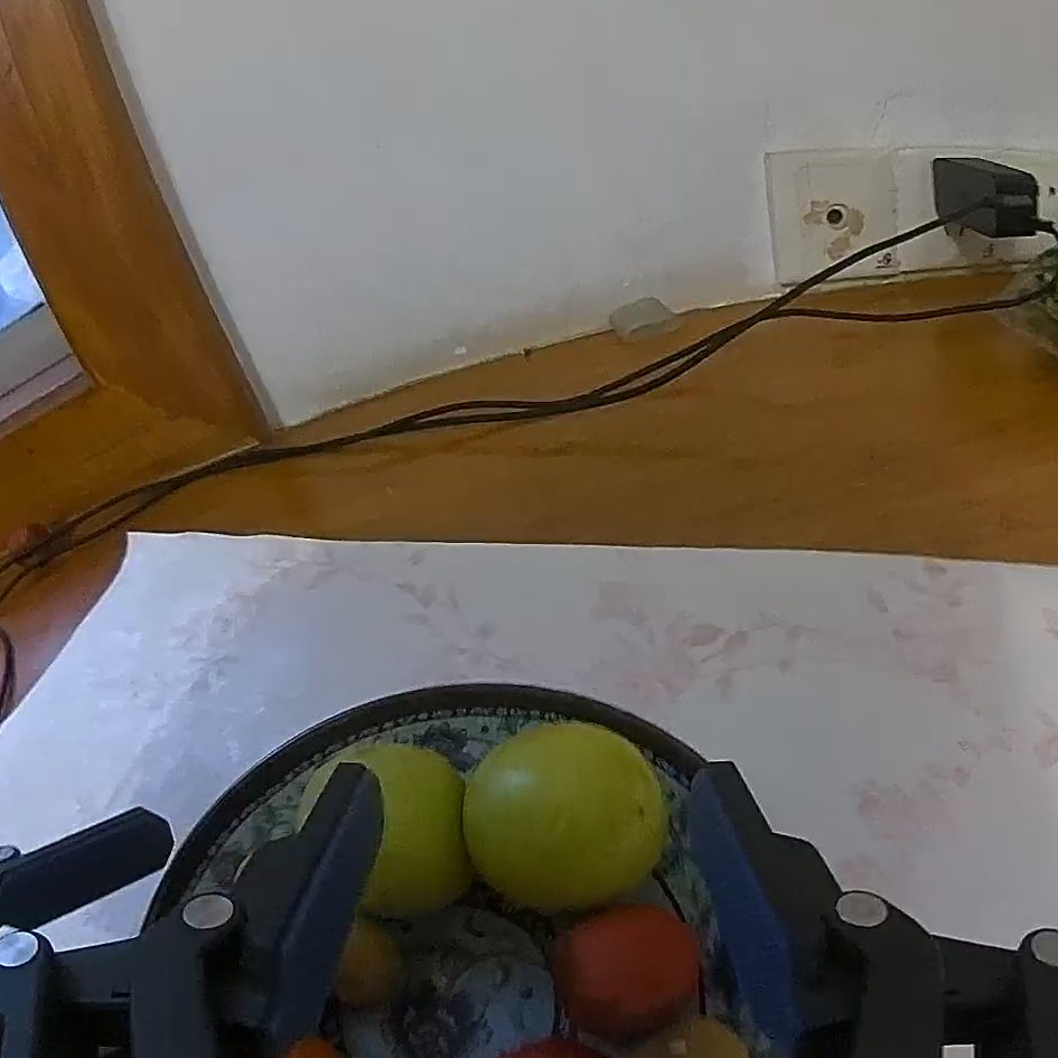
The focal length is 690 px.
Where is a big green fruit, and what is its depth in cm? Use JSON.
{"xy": [567, 820], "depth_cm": 13.4}
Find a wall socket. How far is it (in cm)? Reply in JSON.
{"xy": [833, 204], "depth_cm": 34.3}
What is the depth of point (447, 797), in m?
0.148
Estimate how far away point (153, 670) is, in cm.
26.2
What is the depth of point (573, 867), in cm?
13.3
